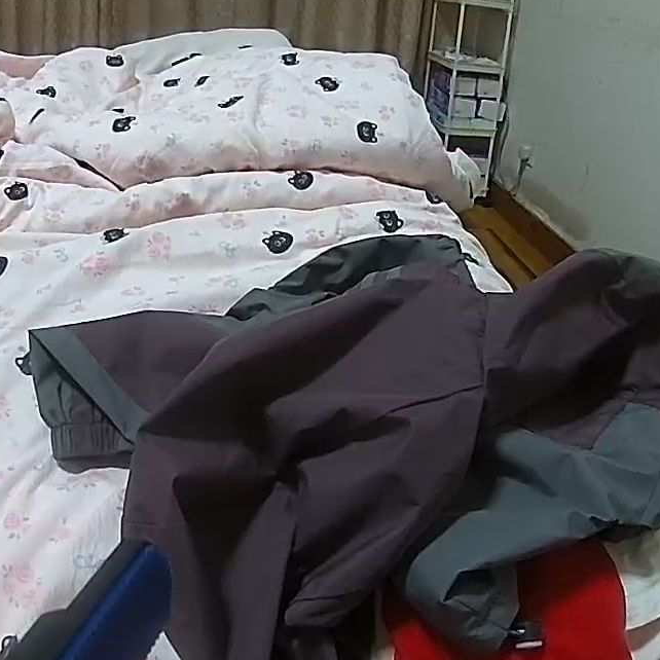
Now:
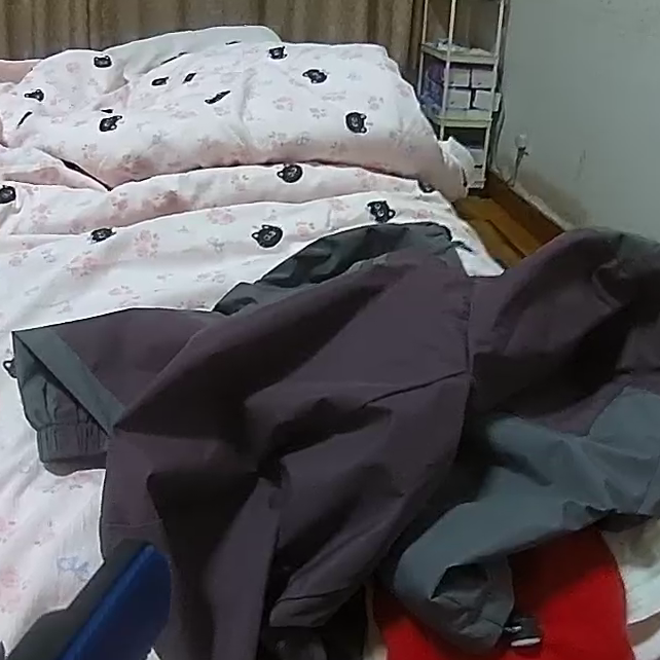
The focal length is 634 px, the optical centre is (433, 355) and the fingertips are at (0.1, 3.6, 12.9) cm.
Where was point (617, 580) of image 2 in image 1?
[617, 587]
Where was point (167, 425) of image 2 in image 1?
[190, 429]
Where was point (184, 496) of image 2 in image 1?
[206, 499]
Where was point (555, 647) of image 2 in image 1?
[557, 651]
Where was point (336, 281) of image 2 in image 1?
[354, 293]
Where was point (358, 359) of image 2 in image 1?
[376, 370]
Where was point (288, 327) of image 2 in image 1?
[310, 338]
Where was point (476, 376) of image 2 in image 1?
[489, 391]
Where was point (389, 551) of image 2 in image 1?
[402, 555]
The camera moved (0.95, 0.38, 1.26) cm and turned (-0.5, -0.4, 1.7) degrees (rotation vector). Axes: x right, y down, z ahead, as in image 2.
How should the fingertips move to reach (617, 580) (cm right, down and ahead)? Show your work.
Same point in image 1: (617, 587)
Lens distortion: too large to triangulate
Depth by eye ≈ 29.1 cm
Right of the camera ≈ 9.1 cm
Down from the camera ≈ 11.2 cm
Offset = (right, down, depth) - fingertips = (9.1, 11.2, 29.1) - (0.1, 3.6, 12.9) = (9.0, 7.6, 16.2) cm
Between the fingers? no
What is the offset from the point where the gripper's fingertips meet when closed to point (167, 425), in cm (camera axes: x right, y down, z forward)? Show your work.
Same point in image 1: (190, 429)
Lens distortion: too large to triangulate
Depth by eye ≈ 25.9 cm
Right of the camera ≈ -11.7 cm
Down from the camera ≈ 3.1 cm
Offset = (right, down, depth) - fingertips = (-11.7, 3.1, 25.9) - (0.1, 3.6, 12.9) = (-11.8, -0.5, 13.0) cm
Between the fingers? no
